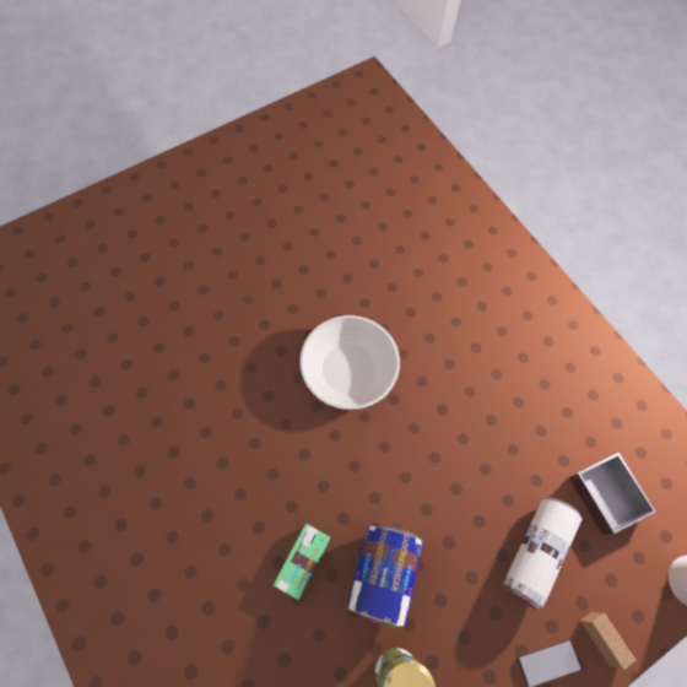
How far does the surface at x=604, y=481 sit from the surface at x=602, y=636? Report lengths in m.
0.20 metres
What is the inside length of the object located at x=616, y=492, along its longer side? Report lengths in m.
0.08 metres
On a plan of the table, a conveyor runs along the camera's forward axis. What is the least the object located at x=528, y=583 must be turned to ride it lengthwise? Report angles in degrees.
28 deg
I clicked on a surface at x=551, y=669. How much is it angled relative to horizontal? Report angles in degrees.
0 deg
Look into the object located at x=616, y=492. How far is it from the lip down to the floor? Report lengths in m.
0.03 metres
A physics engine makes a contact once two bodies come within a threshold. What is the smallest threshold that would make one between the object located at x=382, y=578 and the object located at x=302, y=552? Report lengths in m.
0.04 metres
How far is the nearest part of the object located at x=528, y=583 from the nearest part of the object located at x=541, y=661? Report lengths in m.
0.05 metres
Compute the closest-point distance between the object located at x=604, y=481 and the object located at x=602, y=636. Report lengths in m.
0.10 metres
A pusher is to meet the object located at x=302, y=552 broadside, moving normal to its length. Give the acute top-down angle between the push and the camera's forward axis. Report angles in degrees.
62 deg
